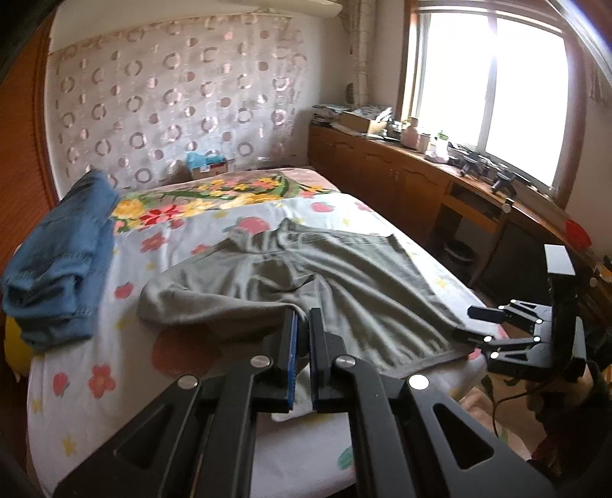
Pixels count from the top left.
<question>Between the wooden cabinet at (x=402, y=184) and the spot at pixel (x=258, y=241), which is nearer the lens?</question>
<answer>the spot at pixel (x=258, y=241)</answer>
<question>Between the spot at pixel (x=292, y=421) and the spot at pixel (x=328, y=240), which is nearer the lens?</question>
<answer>the spot at pixel (x=292, y=421)</answer>
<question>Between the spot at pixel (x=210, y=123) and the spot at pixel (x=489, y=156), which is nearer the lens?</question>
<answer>the spot at pixel (x=489, y=156)</answer>
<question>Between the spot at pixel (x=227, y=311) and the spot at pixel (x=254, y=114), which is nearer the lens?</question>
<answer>the spot at pixel (x=227, y=311)</answer>
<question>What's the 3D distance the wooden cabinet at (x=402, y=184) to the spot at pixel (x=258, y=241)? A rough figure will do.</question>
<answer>132 cm</answer>
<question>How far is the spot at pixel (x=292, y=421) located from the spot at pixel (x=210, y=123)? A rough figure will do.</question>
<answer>207 cm</answer>
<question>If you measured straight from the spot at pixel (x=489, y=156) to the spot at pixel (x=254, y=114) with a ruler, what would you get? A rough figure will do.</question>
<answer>189 cm</answer>
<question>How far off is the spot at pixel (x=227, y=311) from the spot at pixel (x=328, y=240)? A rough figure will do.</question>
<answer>22 cm</answer>
